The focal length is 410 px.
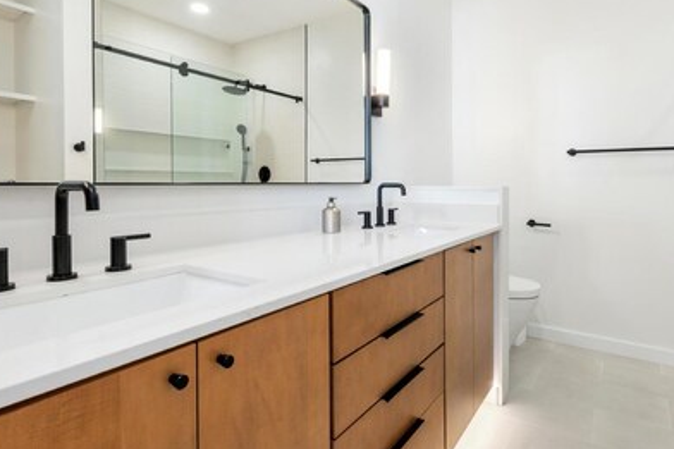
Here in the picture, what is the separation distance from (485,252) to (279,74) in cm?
113

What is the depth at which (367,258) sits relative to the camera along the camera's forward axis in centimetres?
111

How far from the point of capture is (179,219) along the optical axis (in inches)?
50.7

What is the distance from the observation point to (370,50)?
200cm

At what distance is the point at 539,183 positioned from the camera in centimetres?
257

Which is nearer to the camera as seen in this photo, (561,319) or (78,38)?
(78,38)

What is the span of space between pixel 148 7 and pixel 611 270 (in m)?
2.66

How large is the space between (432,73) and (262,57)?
1519 mm

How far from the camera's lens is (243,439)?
0.74 meters

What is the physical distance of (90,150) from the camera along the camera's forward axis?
3.56 ft

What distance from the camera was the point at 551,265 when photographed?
102 inches

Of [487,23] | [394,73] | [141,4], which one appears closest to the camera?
[141,4]

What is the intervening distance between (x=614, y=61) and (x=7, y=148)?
9.23ft

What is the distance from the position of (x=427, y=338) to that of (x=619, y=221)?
1792mm

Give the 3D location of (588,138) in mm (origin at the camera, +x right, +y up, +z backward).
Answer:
(1585, 540, -2353)

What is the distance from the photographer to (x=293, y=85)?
1627 millimetres

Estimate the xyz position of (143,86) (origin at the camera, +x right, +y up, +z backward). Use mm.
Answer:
(-522, 390, -1192)

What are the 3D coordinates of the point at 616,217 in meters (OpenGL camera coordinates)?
(1.71, 0.05, -2.32)

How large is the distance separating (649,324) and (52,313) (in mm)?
2781

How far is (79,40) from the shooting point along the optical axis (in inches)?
41.5

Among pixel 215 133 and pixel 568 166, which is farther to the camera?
pixel 568 166

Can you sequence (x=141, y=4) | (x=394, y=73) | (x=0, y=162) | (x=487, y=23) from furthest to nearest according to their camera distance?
(x=487, y=23) > (x=394, y=73) > (x=141, y=4) > (x=0, y=162)

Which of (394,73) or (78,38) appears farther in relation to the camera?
(394,73)
